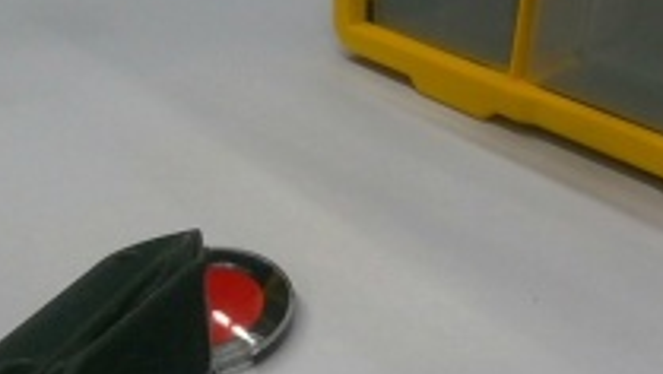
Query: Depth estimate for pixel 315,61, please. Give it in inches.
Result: 17.9 inches
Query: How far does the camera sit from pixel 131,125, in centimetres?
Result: 37.3 centimetres
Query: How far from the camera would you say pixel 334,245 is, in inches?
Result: 11.0 inches
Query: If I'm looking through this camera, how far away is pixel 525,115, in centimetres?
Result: 35.7 centimetres
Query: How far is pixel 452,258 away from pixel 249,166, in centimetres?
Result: 11.4 centimetres
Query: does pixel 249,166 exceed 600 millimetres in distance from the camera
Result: No
